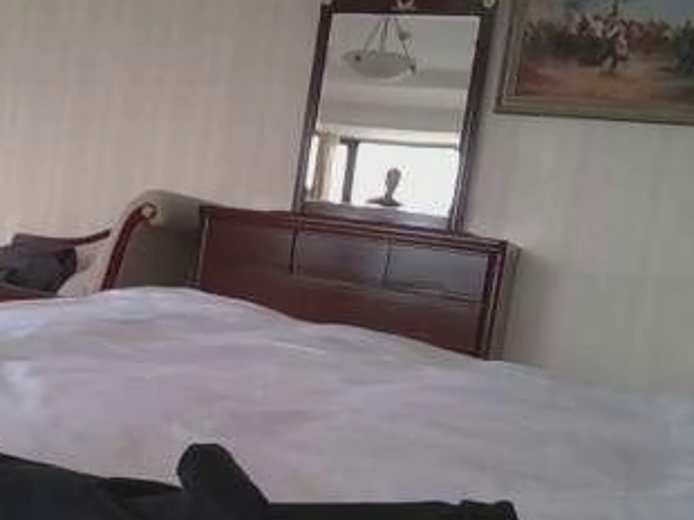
the spot at pixel x=361, y=299 distance from viewpoint (centimeters): 324
the spot at pixel x=674, y=240/the spot at pixel x=86, y=413 farther from lens: spot at pixel x=674, y=240
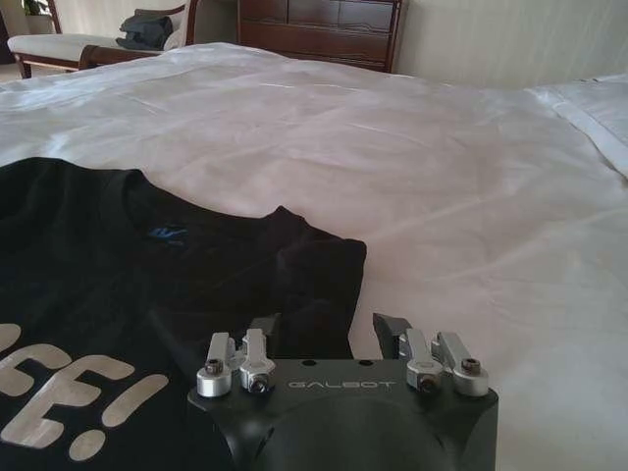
the spot at pixel x=495, y=286 distance from viewpoint (centimeters): 30
the spot at pixel x=450, y=149/the spot at pixel x=506, y=55 farther from lens: spot at pixel x=506, y=55
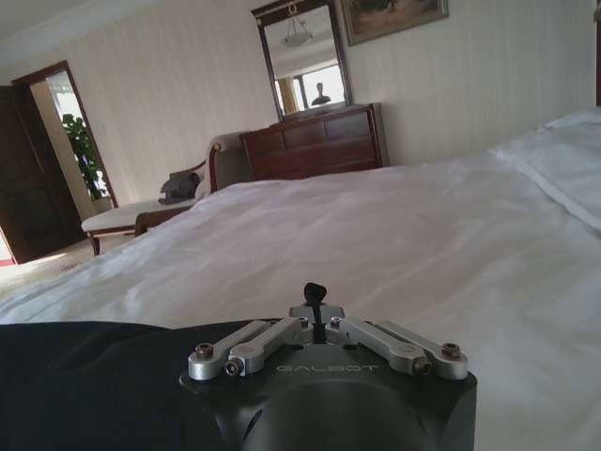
the spot at pixel x=506, y=31 distance from viewpoint (centimeters): 275
the spot at pixel x=100, y=237/the spot at pixel x=81, y=190 farther from lens: spot at pixel x=81, y=190
